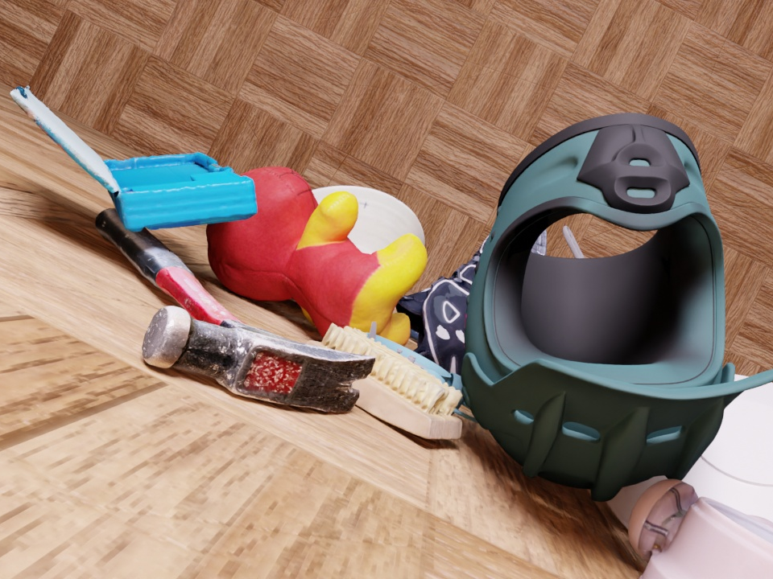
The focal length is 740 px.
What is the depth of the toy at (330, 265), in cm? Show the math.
Edge pixels: (206, 227), (409, 325)
True size ≈ 19.7 cm
Size in pixels = √((409 − 206)² + (325 − 227)²) = 225 px
Depth = focal length × true size / size in pixels = 740 × 19.7 / 225 = 64.8 cm
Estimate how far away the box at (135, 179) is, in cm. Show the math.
Edge pixels: (12, 99), (254, 190)
True size ≈ 20.6 cm
Size in pixels = √((254 − 12)² + (190 − 99)²) = 259 px
Depth = focal length × true size / size in pixels = 740 × 20.6 / 259 = 58.9 cm
